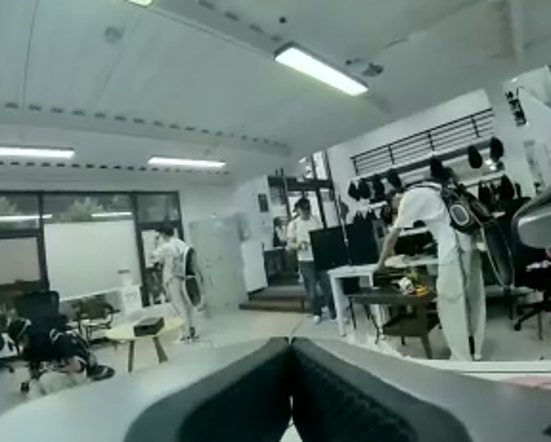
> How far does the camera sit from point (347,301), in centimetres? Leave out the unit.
329.2
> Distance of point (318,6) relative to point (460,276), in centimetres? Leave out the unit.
230.6
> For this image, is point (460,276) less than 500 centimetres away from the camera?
Yes
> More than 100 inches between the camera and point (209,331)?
Yes
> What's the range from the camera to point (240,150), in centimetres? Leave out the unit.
439.3
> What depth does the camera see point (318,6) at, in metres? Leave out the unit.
1.870
